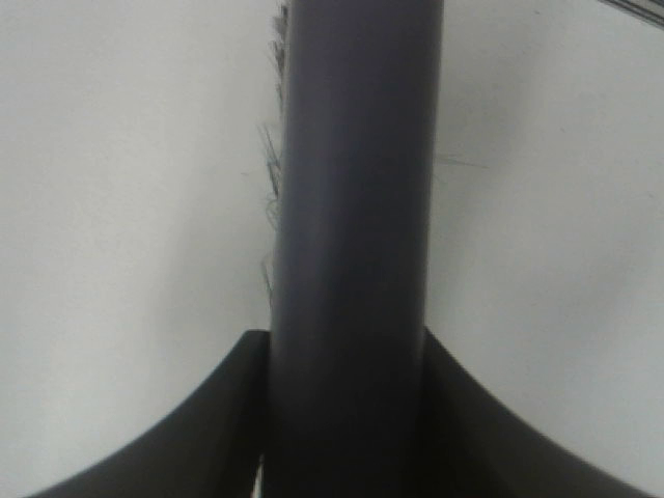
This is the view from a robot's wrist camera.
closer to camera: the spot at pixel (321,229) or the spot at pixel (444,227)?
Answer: The spot at pixel (321,229).
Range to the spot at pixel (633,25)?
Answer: About 7.2 inches.
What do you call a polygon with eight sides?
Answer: A polygon with eight sides is called an octagon.
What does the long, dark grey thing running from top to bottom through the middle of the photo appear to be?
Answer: It appears to be the handle or back of a brush.
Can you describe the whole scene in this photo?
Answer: A long, dark grey object, apparently a brush, runs down the middle of a close-up view, with thin dark bristles showing along its left side. Dark, blurry gripper fingers are on either side of it at the bottom. Behind it is a plain, pale grey surface, with a strip of darker lines in the top right corner.
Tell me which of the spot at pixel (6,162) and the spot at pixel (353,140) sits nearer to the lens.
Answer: The spot at pixel (353,140).
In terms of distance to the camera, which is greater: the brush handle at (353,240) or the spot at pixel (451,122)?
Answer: The spot at pixel (451,122).
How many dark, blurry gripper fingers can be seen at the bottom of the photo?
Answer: Two
